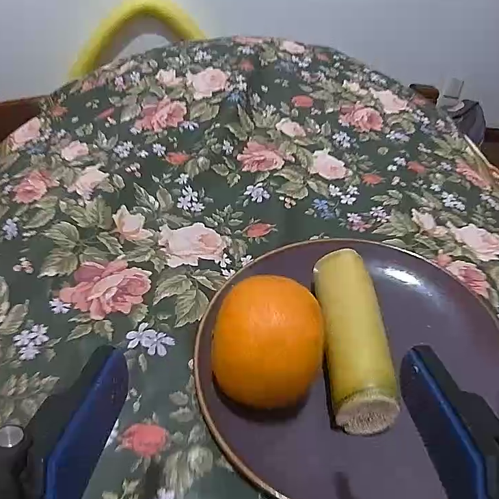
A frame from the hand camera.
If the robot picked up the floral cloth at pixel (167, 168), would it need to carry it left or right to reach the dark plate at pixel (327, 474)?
right

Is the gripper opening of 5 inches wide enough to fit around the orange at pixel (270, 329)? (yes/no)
Yes

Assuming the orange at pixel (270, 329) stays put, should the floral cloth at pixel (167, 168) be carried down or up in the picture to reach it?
down

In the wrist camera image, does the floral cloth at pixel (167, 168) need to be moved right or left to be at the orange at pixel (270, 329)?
right

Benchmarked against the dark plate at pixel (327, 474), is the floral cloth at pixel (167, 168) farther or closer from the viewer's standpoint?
farther

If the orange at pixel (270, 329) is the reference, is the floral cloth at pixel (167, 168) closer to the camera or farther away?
farther

